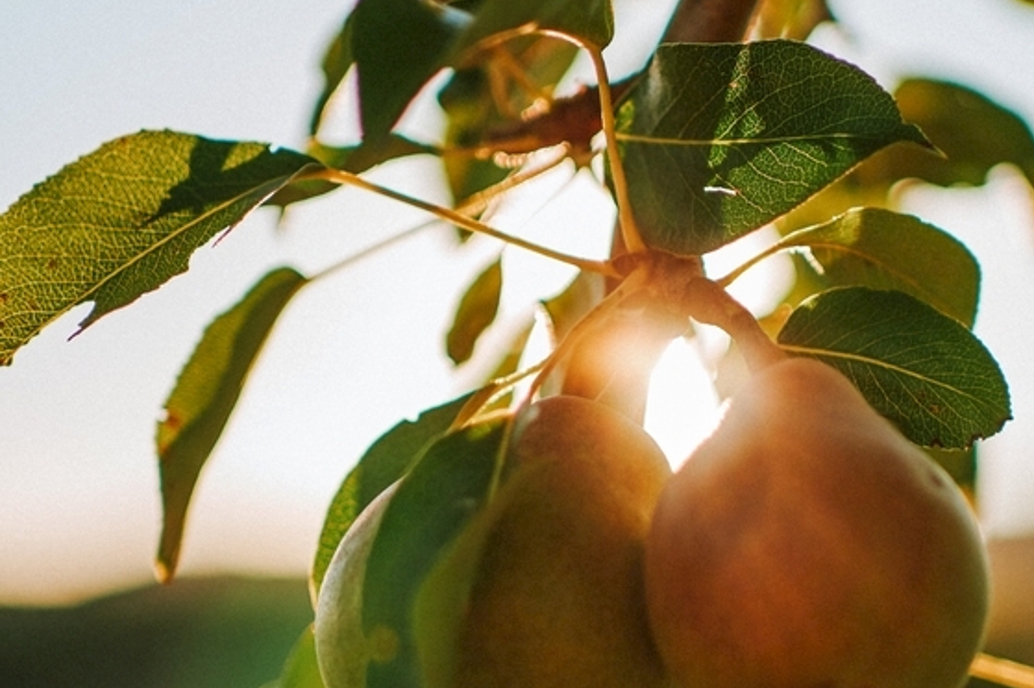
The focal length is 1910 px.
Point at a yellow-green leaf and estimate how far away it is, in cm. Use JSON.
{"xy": [211, 398], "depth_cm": 42.4}
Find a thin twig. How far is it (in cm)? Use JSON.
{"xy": [472, 224], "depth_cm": 38.7}
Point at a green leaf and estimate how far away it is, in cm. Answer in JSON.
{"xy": [424, 618], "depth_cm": 29.7}
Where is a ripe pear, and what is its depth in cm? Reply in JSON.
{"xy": [541, 626], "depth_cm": 33.9}
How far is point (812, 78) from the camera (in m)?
0.34
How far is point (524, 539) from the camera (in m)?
0.35
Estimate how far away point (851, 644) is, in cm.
31.4
